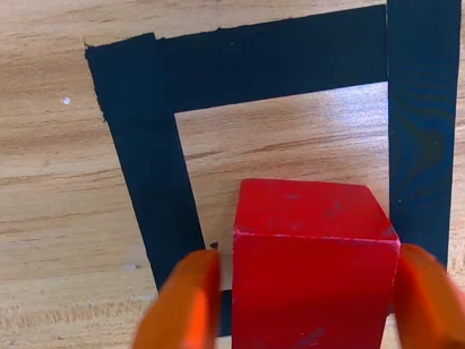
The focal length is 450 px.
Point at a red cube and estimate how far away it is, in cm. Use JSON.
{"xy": [311, 282], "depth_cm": 11.0}
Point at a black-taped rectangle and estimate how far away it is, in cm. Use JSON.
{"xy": [289, 59], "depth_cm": 12.4}
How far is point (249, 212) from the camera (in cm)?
11.3
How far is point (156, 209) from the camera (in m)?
0.14
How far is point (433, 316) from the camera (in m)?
0.10
